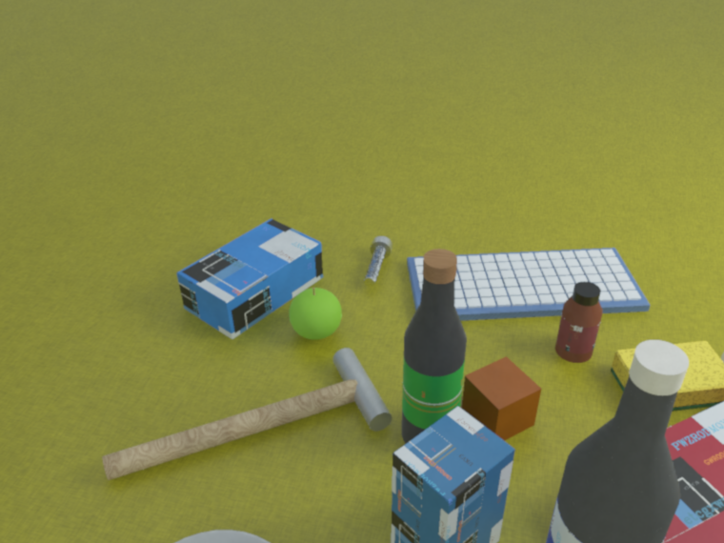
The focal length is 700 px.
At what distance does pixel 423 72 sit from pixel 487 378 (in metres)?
1.029

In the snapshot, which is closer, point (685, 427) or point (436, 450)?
point (436, 450)

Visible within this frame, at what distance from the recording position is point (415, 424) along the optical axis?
713 mm

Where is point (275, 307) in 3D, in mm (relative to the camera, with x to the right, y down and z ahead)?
(-114, 47, 927)

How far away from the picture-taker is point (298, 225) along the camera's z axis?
1095mm

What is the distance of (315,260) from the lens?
0.956 metres

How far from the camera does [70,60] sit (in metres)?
1.702

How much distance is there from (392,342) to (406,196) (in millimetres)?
357

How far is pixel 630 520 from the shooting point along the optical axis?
17.85 inches

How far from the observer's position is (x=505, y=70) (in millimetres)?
1609

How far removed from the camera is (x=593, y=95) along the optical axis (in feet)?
4.867

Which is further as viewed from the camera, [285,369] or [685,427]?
[285,369]

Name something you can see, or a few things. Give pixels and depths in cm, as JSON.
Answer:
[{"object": "bottle", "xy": [432, 349], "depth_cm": 64.9}, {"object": "hammer", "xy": [260, 420], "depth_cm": 74.7}, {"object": "box", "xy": [450, 491], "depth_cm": 54.2}]

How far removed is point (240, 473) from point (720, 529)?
44.6 cm

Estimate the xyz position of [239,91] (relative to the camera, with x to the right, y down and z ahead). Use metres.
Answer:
(-0.266, -0.390, 1.529)

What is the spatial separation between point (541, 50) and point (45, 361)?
1.346 m

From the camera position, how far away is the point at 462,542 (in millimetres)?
591
